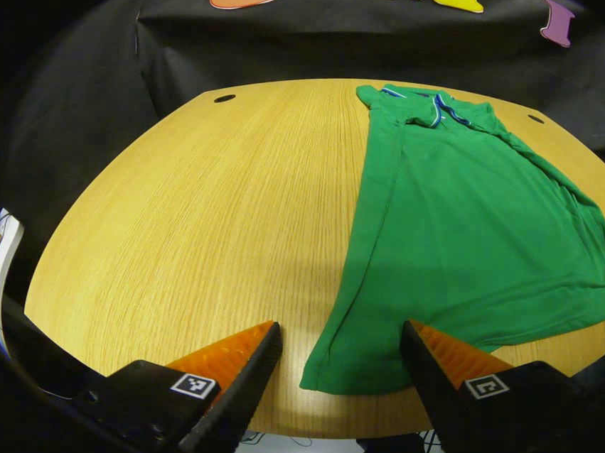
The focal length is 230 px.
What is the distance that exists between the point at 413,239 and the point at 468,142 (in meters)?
0.208

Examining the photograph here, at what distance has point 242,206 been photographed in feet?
0.666

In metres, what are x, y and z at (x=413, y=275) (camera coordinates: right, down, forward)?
(0.076, 0.040, 0.142)

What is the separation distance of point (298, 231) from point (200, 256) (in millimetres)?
87

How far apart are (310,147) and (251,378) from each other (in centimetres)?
25.0

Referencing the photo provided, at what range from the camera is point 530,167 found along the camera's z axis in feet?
0.598

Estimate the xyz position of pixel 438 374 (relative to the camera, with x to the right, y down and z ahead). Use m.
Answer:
(0.055, 0.076, 0.067)

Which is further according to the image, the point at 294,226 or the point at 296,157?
the point at 296,157

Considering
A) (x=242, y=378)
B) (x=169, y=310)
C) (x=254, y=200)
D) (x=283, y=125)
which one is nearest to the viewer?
(x=242, y=378)

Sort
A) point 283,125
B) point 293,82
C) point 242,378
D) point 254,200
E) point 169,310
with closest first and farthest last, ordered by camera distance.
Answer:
point 242,378
point 169,310
point 254,200
point 283,125
point 293,82

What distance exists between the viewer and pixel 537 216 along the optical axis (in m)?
0.141

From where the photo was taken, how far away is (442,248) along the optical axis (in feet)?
0.491

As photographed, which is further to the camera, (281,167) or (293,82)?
(293,82)

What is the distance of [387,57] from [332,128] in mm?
376

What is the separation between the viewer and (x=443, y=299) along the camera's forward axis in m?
0.126

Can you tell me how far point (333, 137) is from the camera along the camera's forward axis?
0.259 meters

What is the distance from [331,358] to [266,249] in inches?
3.95

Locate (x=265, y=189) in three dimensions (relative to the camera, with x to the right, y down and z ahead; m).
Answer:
(-0.036, -0.040, 0.213)

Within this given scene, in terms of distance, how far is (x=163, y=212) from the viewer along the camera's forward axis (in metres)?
0.214

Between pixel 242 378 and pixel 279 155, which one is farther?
pixel 279 155

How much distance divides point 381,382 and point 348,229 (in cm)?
12.8

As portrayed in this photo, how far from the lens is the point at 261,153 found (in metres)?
0.254

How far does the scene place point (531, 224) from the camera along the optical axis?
5.45 inches
